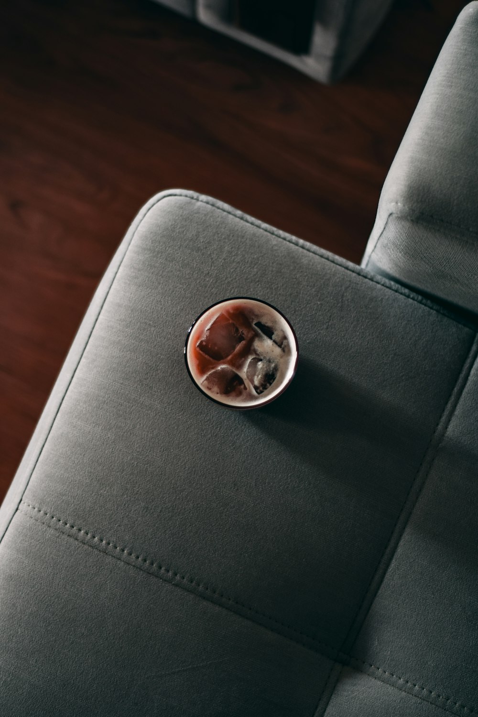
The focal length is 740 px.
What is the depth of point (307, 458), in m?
0.580
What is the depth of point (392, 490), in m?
0.584
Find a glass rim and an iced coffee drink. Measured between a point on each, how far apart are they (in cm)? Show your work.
Glass rim: pixel (233, 405), depth ≈ 55.3 cm
Iced coffee drink: pixel (241, 353), depth ≈ 56.8 cm
Difference across the image ≈ 3.9 cm
Depth difference = 56.8 − 55.3 = 1.5 cm
Total distance = √(difference across the image² + depth difference²) = √(3.9² + 1.5²) = 4.2 cm
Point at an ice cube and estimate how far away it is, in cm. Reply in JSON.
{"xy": [221, 338], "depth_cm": 56.7}
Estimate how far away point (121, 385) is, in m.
0.585
